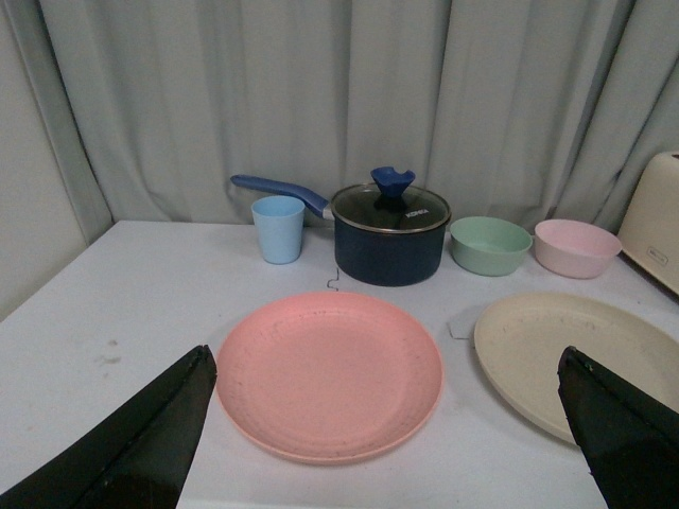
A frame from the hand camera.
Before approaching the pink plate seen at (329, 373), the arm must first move 19 millimeters left and 258 millimeters down.
